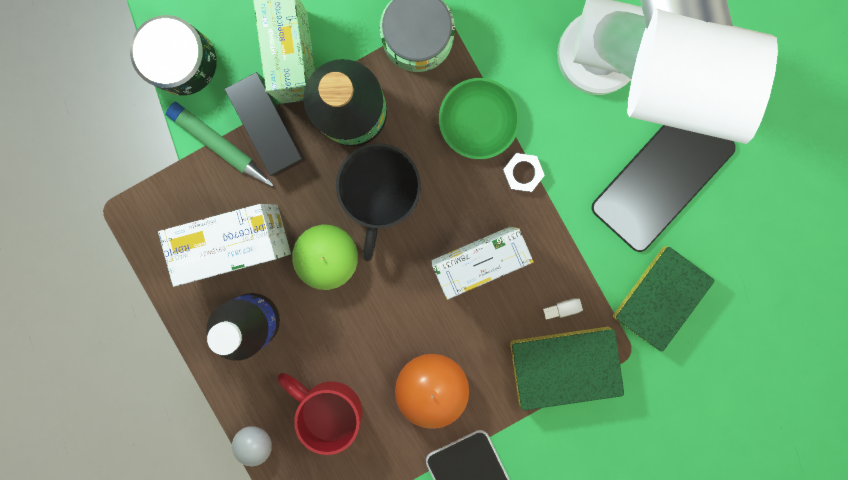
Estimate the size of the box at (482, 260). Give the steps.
Real span ≈ 9.1 cm
Opposite edges: (439, 279), (524, 243)
Span in the image = √((524 − 439)² + (279 − 243)²) = 92 px
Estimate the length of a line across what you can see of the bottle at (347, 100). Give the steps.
Real span ≈ 7.4 cm
Opposite edges: (319, 129), (374, 75)
Span in the image = √((374 − 319)² + (129 − 75)²) = 77 px
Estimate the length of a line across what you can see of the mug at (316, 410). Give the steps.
Real span ≈ 7.1 cm
Opposite edges: (310, 449), (322, 383)
Span in the image = √((322 − 310)² + (449 − 383)²) = 67 px
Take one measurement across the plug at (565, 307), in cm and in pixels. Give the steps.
Real span ≈ 4.0 cm
Opposite edges: (544, 314), (580, 304)
Span in the image = √((580 − 544)² + (314 − 304)²) = 37 px
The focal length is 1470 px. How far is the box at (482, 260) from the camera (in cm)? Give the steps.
Distance from the camera = focal length × real span / span in the image = 1470 × 9.1 / 92 = 145.4 cm
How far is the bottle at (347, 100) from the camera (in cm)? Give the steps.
Distance from the camera = focal length × real span / span in the image = 1470 × 7.4 / 77 = 141.3 cm
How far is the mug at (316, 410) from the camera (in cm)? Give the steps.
Distance from the camera = focal length × real span / span in the image = 1470 × 7.1 / 67 = 155.8 cm
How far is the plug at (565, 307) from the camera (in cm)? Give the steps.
Distance from the camera = focal length × real span / span in the image = 1470 × 4.0 / 37 = 158.9 cm
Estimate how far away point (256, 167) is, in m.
1.590
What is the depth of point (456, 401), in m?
1.543
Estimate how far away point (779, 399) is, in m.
1.608
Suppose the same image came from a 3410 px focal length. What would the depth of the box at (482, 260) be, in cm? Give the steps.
Distance from the camera = focal length × real span / span in the image = 3410 × 9.1 / 92 = 337.3 cm
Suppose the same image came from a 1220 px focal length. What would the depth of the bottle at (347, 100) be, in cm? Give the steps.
Distance from the camera = focal length × real span / span in the image = 1220 × 7.4 / 77 = 117.2 cm
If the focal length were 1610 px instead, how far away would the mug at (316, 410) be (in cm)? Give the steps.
Distance from the camera = focal length × real span / span in the image = 1610 × 7.1 / 67 = 170.6 cm
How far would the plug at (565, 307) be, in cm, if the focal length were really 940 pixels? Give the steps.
Distance from the camera = focal length × real span / span in the image = 940 × 4.0 / 37 = 101.6 cm
